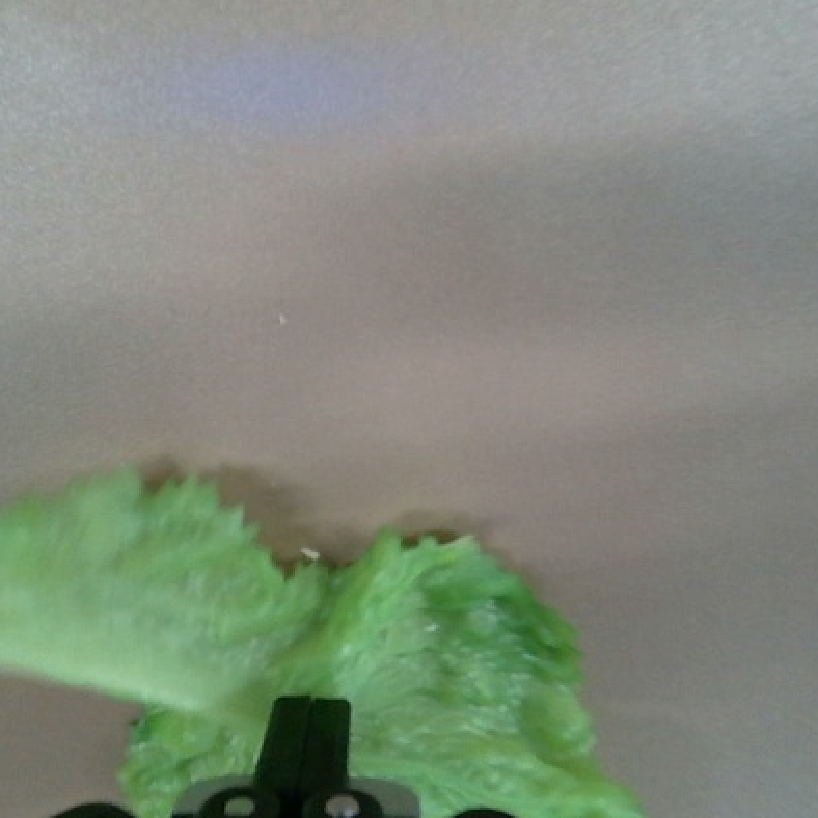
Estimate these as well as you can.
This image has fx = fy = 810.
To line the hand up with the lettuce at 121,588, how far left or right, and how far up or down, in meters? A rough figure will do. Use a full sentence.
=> To face the lettuce at 121,588 head-on, the hand should translate 0.04 m to the left and 0.03 m up.
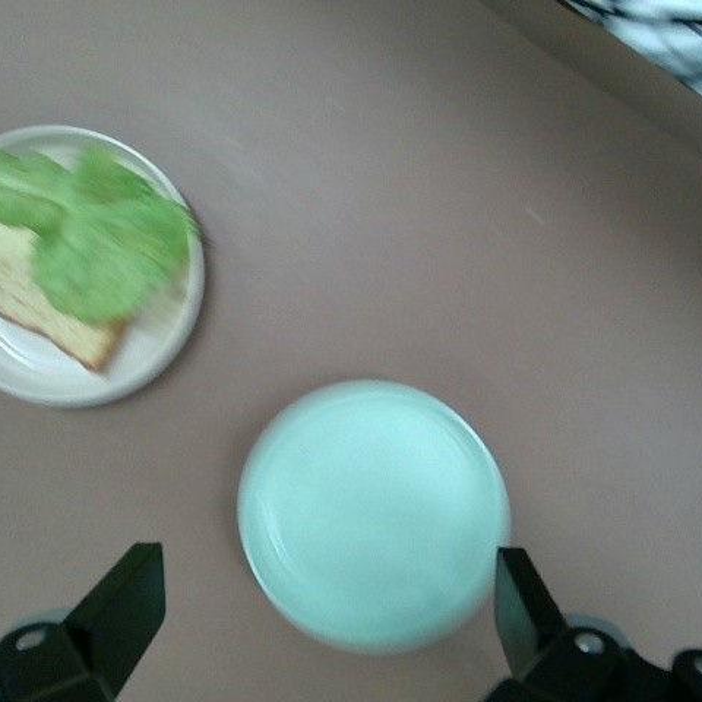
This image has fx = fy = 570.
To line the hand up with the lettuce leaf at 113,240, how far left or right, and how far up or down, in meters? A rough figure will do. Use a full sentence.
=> To face the lettuce leaf at 113,240 head-on, the hand should translate 0.17 m to the left and 0.11 m up.
